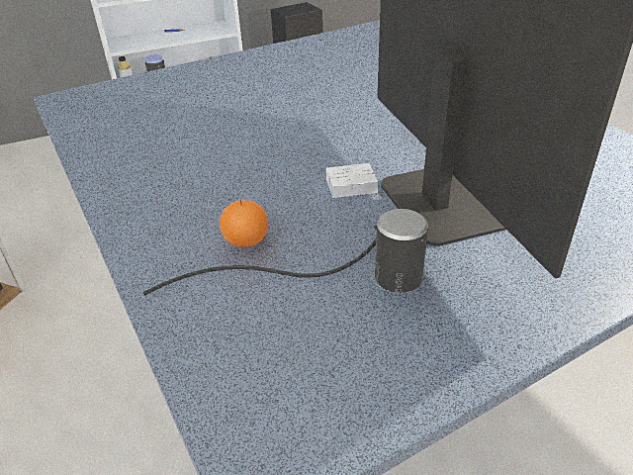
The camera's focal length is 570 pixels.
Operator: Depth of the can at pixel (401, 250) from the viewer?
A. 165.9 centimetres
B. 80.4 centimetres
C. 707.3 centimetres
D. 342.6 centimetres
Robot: B.
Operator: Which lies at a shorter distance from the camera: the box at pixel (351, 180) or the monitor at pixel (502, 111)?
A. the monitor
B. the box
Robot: A.
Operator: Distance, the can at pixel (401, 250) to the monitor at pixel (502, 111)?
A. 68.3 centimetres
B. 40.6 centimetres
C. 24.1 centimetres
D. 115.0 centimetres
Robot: C.
